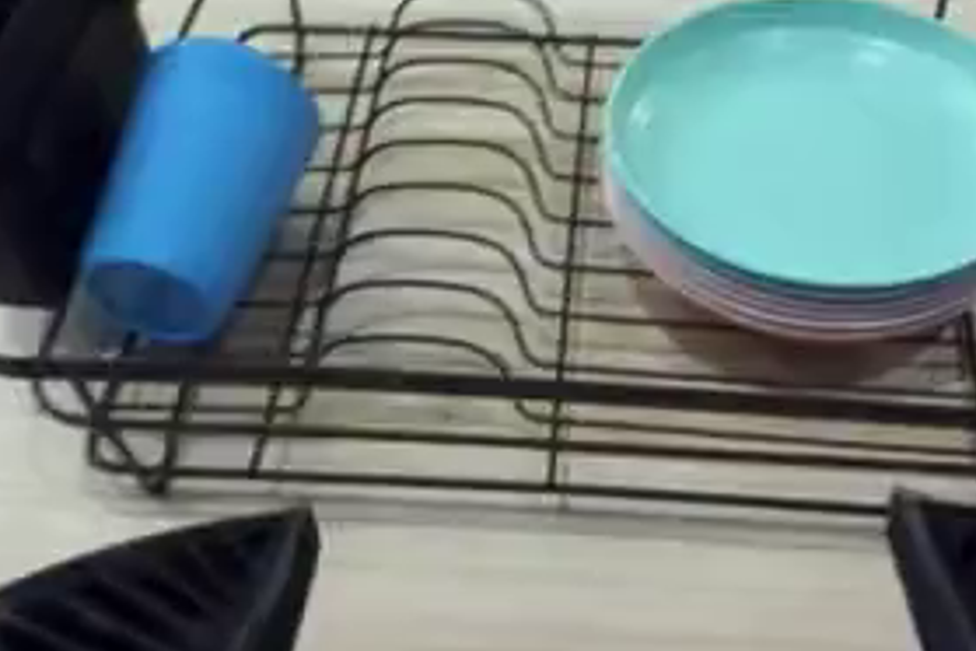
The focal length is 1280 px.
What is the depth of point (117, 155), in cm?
48.6
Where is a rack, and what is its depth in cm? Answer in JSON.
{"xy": [571, 390], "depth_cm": 39.4}
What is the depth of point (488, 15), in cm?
64.7
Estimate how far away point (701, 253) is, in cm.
46.2
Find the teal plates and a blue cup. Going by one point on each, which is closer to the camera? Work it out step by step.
Teal plates: pixel (823, 131), depth ≈ 53.5 cm
Blue cup: pixel (194, 187), depth ≈ 47.1 cm
Compare the depths: 47.1 < 53.5
Closer to the camera: blue cup
